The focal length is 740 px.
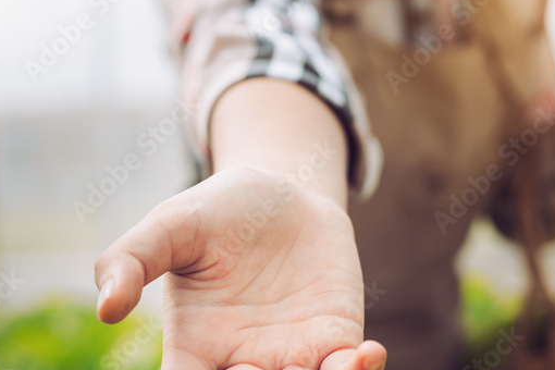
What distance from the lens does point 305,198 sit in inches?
17.3

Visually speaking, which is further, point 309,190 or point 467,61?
point 467,61

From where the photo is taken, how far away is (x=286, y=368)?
1.17 ft

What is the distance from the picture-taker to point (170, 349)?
1.19 ft

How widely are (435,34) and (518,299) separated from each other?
0.76m

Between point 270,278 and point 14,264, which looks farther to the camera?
point 14,264

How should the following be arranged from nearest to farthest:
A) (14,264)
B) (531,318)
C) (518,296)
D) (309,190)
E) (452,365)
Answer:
(309,190), (531,318), (452,365), (518,296), (14,264)

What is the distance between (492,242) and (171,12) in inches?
84.8

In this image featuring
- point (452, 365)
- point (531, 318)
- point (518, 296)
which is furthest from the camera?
point (518, 296)

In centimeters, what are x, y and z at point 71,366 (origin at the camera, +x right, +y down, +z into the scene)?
(-32, 29, 123)

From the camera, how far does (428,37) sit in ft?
3.31

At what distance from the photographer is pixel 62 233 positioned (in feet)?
9.88

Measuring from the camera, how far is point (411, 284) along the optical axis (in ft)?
3.41

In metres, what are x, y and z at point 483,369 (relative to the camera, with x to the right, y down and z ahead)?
(0.31, 0.28, 1.08)

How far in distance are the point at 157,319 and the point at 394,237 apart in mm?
828

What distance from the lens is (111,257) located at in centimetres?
33

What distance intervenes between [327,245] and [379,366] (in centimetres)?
13

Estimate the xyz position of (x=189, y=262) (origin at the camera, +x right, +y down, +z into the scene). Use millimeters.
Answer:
(-44, 40, 390)

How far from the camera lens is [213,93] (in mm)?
576

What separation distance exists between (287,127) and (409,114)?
1.65 ft

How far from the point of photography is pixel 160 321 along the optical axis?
5.27ft

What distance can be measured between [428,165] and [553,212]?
268 mm

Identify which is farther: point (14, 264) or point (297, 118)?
point (14, 264)
